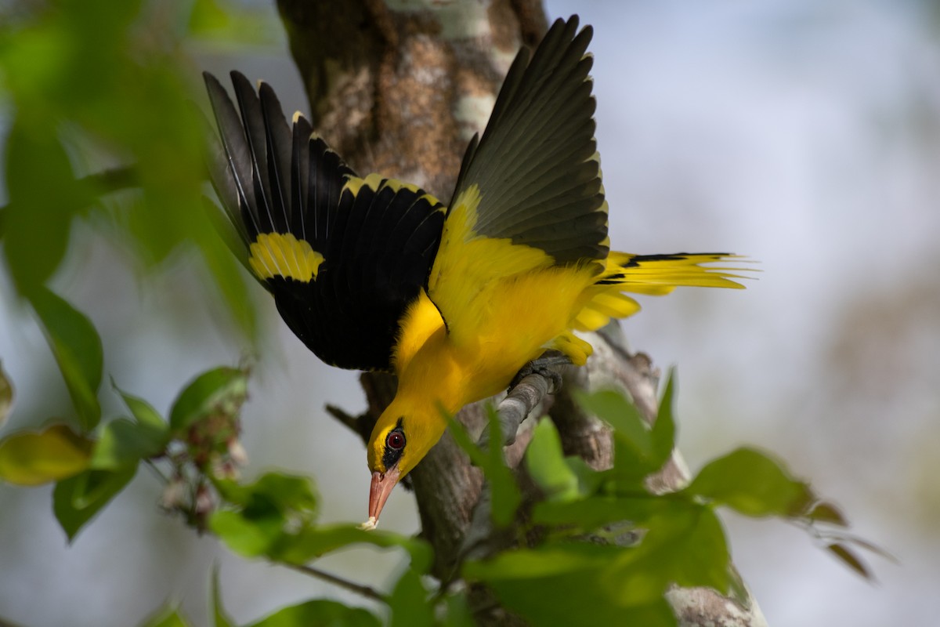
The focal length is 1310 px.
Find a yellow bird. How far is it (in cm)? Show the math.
Position in the image: (438, 253)
Endpoints: (235, 249), (732, 257)
Apparent size = √((732 − 235)² + (257 − 249)²) = 497 px
True size ≈ 21.5 cm
Depth = focal length × true size ÷ apparent size = 1310 × 21.5 ÷ 497 = 56.7 cm
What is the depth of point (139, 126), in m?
0.284
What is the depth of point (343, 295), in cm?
58.8
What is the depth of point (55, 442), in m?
0.361
